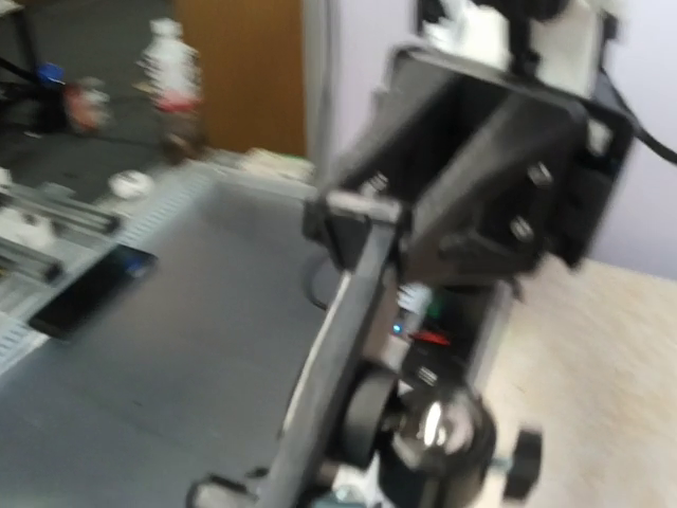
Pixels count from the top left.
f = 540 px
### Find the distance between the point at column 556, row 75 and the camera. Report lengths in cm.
18.6 cm.

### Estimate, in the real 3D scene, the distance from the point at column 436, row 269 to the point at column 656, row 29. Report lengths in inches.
20.5 in.

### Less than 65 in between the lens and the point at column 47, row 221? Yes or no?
Yes.

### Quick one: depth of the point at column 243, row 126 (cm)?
154.0 cm.

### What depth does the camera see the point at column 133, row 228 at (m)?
0.715 m.

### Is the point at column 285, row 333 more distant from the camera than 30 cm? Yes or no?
Yes.

